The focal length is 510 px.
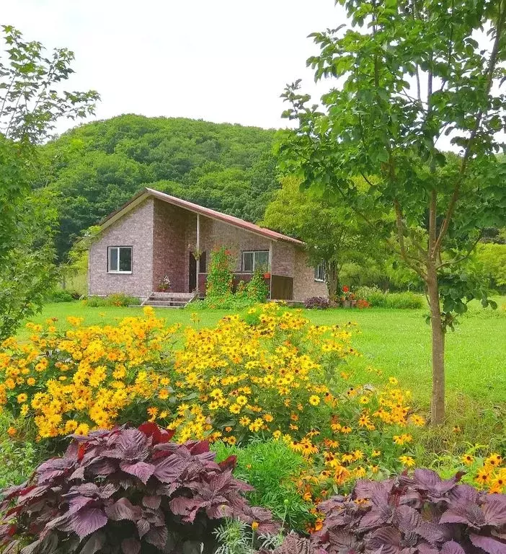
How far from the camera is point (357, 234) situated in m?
18.3

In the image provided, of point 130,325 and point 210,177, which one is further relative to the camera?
point 210,177

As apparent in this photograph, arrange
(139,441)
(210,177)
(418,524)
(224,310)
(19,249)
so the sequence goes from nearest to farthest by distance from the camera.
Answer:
(418,524) → (139,441) → (19,249) → (224,310) → (210,177)

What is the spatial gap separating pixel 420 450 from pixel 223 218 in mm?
16147

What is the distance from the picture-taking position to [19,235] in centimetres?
431

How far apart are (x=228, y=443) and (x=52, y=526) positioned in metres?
1.33

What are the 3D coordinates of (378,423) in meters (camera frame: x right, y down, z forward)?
(0.90, 1.04, 3.65)

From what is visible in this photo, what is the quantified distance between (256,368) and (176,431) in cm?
70

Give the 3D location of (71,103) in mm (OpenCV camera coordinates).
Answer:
(-1786, -1708, 5035)

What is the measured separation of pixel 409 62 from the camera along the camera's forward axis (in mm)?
3061

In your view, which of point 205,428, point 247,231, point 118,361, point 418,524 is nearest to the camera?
point 418,524

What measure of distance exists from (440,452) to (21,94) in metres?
4.66

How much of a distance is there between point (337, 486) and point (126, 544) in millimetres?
1160

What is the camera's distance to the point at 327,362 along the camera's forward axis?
3.75 meters

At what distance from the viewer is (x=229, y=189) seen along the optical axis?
111 ft

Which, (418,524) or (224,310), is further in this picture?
(224,310)

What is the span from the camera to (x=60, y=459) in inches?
86.9

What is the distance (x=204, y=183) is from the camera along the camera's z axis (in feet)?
112

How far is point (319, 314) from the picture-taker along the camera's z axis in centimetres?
1476

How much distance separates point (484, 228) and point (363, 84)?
128 cm

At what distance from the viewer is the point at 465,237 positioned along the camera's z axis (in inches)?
157

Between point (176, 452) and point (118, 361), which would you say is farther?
point (118, 361)

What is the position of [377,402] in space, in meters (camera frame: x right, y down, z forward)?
(0.96, 0.97, 3.96)
